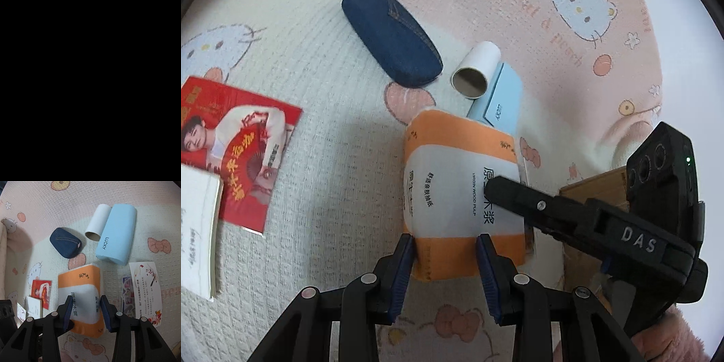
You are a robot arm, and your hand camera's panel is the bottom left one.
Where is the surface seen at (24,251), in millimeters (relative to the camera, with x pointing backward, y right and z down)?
(-447, -445, -146)

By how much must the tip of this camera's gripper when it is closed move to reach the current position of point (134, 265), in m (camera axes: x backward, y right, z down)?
(-0.001, 0.079, -0.052)

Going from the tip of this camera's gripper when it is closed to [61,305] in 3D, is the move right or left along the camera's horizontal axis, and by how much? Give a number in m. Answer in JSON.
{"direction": "left", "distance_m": 0.027}

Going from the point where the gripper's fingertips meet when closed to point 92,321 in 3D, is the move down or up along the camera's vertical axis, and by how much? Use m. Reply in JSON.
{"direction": "down", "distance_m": 0.025}

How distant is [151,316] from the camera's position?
0.092 meters

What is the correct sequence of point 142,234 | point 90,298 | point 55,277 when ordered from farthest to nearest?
point 55,277
point 142,234
point 90,298

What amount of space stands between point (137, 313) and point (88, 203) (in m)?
0.295

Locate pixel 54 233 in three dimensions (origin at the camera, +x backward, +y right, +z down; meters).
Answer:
(-0.229, -0.110, -0.117)

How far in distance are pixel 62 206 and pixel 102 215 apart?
16.8cm

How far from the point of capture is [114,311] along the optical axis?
83 millimetres

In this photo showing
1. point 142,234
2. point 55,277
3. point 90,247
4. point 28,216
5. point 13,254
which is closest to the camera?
point 142,234

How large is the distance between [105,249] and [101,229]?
5.0 cm

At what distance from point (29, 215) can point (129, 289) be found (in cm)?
45.7

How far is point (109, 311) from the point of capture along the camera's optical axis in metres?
0.082

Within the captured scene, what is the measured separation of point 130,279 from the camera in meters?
0.131

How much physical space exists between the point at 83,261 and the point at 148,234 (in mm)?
154

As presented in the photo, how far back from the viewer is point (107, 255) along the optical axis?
5.28 inches

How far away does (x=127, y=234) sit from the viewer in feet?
0.428

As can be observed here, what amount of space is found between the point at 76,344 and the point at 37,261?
1.104 feet

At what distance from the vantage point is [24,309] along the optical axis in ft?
0.805

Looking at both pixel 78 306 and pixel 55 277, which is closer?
pixel 78 306

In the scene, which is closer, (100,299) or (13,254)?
(100,299)

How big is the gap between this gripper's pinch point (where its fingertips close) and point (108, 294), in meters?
0.040

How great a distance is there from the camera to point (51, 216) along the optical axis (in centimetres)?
25.3

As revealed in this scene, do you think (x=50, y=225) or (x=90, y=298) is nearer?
(x=90, y=298)

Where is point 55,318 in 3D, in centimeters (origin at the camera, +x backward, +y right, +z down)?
(-6.7, -3.3, 4.4)

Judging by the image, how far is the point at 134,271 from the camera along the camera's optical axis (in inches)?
4.96
